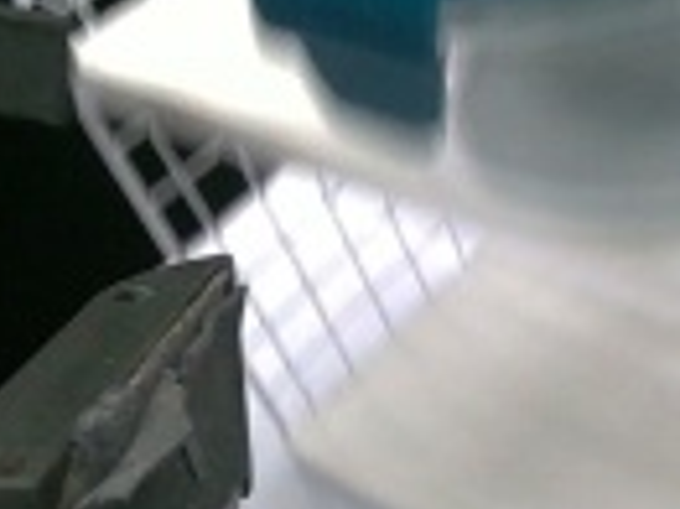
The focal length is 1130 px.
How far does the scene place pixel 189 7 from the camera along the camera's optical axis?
0.346 m

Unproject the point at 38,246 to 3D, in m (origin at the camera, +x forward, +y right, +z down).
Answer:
(0.691, -0.169, -0.004)

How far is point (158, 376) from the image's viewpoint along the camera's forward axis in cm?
8.5

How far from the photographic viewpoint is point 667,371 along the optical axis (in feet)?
1.410

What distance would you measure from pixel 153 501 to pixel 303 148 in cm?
19.4

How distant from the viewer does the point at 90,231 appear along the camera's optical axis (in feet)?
2.316

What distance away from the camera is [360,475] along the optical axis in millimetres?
454

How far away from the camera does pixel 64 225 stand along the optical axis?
695 mm

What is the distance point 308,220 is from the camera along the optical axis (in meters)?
0.609

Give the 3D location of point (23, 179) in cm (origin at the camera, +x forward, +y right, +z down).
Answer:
(67.2, -17.3, -4.2)

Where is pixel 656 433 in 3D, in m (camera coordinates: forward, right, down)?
(0.411, 0.119, 0.067)

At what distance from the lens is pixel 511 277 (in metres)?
0.508

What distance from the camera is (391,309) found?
1.737 ft
